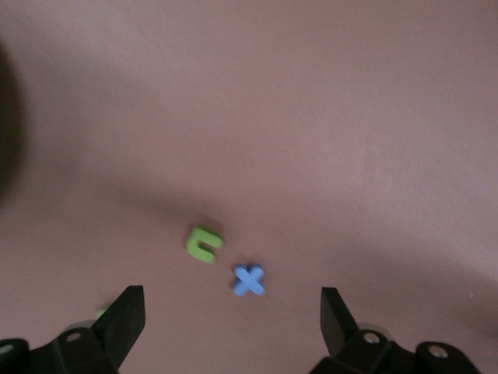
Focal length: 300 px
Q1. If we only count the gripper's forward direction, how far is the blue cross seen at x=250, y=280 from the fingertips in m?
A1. 0.080 m

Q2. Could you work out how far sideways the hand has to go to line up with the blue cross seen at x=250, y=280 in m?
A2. right 0.010 m

